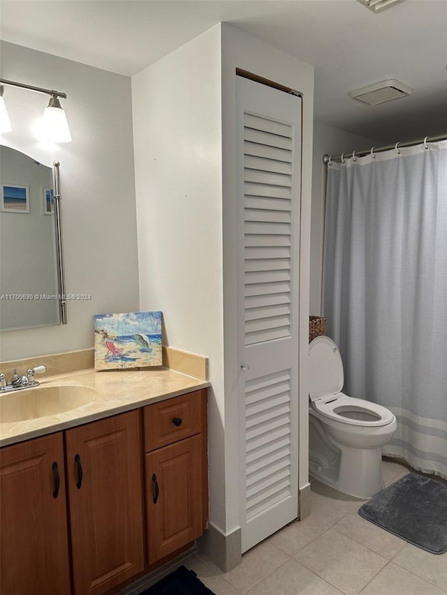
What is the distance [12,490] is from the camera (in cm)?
135

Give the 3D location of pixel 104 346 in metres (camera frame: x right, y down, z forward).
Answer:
(-0.58, 0.24, 2.07)

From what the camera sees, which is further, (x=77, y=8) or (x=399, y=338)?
(x=399, y=338)

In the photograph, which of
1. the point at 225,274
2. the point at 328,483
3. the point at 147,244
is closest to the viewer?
the point at 225,274

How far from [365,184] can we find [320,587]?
2.32 m

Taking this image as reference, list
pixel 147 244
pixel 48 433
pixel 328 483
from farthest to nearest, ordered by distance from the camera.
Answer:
pixel 328 483, pixel 147 244, pixel 48 433

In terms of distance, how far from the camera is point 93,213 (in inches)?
81.8

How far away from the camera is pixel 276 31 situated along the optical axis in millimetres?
1736

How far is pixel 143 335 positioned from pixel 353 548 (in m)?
1.44

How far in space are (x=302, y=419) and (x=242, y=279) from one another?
86 centimetres

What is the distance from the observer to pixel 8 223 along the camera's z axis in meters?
1.80

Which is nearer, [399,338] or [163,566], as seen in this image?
[163,566]

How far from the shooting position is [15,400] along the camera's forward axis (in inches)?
68.5

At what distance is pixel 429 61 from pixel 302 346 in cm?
152

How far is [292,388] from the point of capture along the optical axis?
2135mm

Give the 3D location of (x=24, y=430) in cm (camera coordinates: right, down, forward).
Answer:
(-64, 43, 137)

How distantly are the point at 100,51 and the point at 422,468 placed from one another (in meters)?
2.90

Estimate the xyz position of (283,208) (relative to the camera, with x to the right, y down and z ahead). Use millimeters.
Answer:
(283, -416, 1994)

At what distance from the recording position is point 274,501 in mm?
2100

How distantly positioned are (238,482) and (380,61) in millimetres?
2086

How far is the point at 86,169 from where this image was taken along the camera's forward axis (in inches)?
80.4

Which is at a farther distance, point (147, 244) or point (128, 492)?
point (147, 244)

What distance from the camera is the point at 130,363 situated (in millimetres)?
2072
